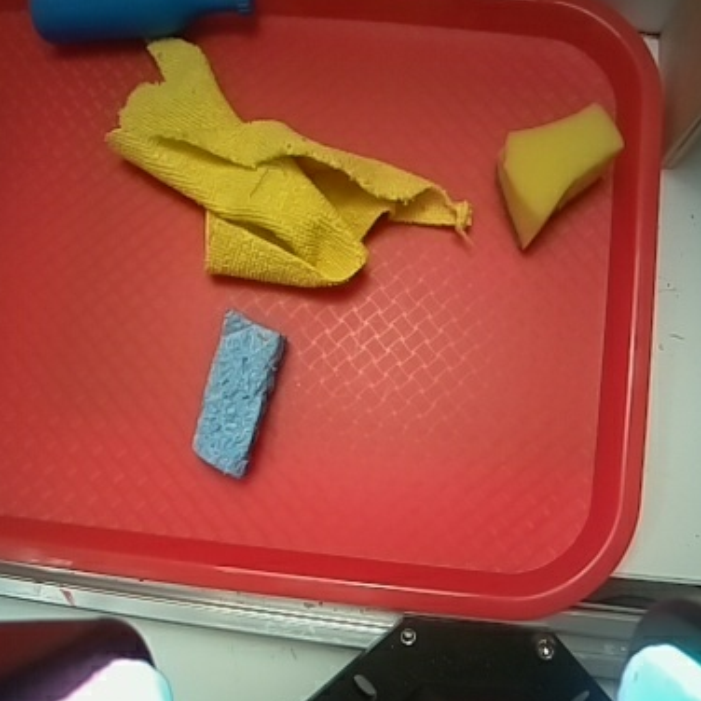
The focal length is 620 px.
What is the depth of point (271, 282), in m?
0.29
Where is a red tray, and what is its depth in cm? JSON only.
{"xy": [629, 409], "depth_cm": 27.3}
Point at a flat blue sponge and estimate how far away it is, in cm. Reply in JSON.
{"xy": [239, 394], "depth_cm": 27.3}
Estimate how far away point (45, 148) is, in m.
0.30
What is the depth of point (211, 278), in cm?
29.2
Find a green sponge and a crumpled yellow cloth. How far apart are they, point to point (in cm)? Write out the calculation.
Green sponge: pixel (558, 168), depth ≈ 26.5 cm
Crumpled yellow cloth: pixel (265, 189), depth ≈ 26.7 cm
Difference across the image ≈ 12.9 cm
Depth difference = 26.7 − 26.5 = 0.2 cm
Distance = √(difference across the image² + depth difference²) = √(12.9² + 0.2²) = 12.9 cm
